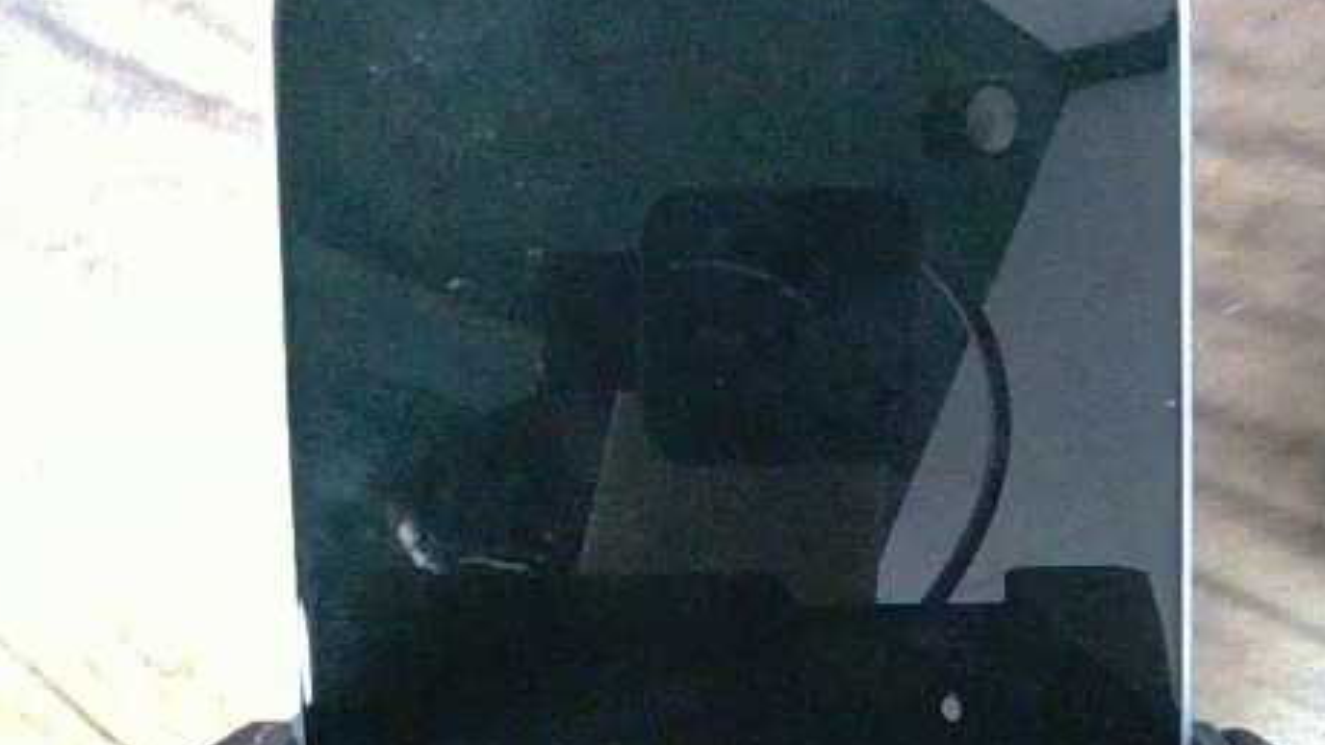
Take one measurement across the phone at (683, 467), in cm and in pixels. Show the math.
True size ≈ 6.9 cm
Edge pixels: (293, 471), (1185, 464)
Size in pixels = √((1185 − 293)² + (471 − 464)²) = 892 px
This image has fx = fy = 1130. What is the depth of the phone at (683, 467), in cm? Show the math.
Depth = focal length × true size ÷ size in pixels = 1130 × 6.9 ÷ 892 = 8.7 cm
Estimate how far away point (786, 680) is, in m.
0.087
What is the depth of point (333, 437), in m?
0.087
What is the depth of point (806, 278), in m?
0.086
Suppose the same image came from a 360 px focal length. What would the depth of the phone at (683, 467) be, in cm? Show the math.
Depth = focal length × true size ÷ size in pixels = 360 × 6.9 ÷ 892 = 2.8 cm
